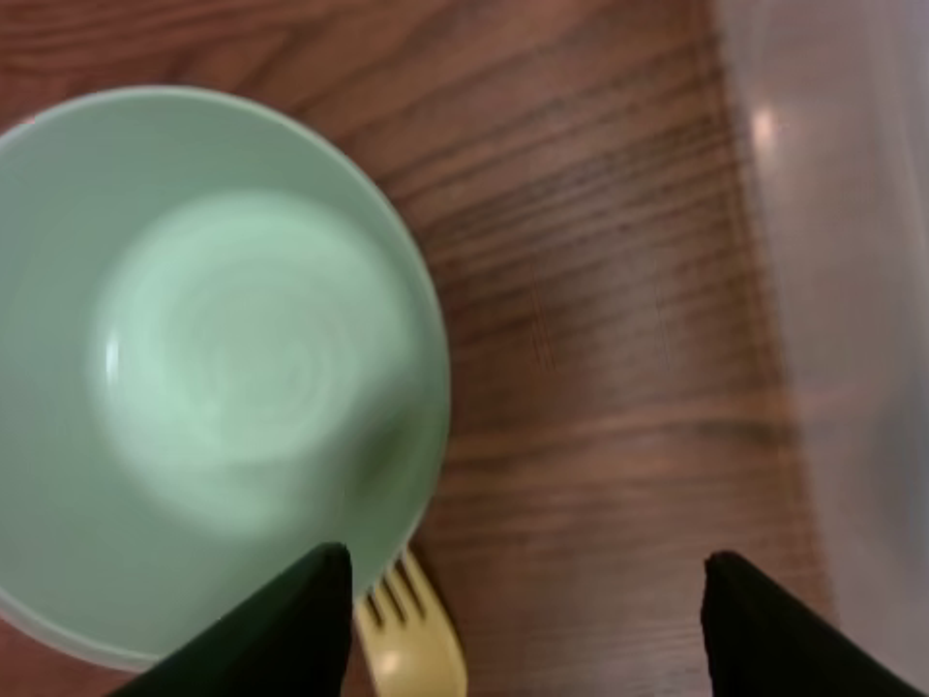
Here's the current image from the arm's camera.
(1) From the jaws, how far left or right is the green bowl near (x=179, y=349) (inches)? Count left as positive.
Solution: 3.9
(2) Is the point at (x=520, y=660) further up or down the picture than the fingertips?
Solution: down
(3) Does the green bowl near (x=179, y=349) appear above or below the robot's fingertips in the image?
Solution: above
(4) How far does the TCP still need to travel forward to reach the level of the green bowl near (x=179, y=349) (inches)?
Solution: 3.4
